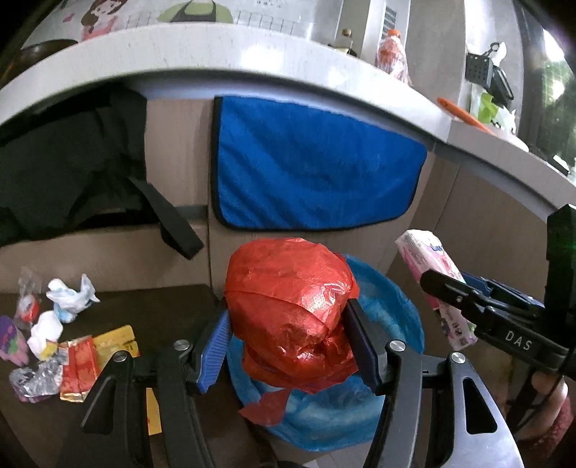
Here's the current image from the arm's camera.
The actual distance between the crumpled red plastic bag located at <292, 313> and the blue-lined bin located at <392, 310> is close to 28 centimeters.
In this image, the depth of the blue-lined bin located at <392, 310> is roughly 31 centimeters.
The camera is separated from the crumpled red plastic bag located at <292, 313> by 9 centimeters.
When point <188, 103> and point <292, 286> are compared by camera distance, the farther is point <188, 103>.
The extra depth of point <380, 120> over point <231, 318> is 17 centimeters.
